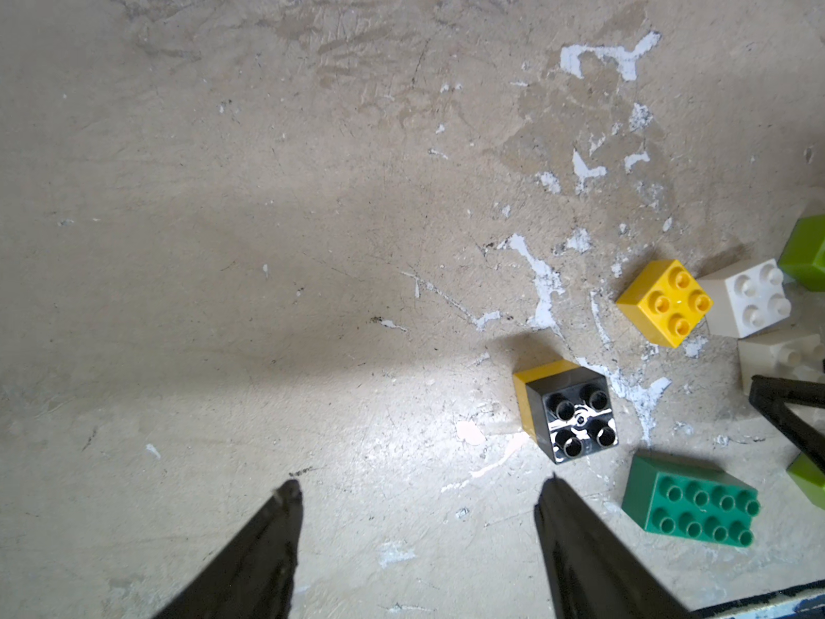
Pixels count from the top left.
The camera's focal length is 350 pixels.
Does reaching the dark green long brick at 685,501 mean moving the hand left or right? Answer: right
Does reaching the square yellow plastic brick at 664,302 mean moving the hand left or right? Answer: right
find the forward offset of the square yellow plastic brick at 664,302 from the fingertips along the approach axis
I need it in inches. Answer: 3.9
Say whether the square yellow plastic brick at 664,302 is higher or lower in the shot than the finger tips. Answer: higher
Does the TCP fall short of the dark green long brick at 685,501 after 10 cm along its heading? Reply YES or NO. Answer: NO
